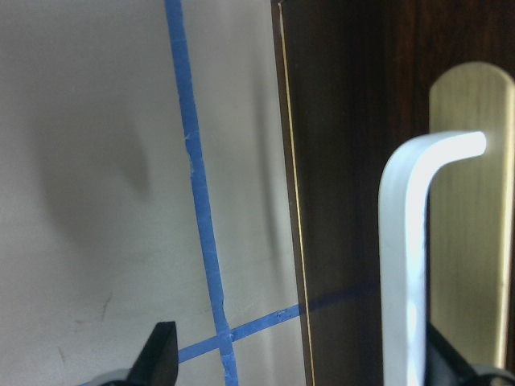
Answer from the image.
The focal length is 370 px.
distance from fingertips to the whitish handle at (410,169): 8.6 cm
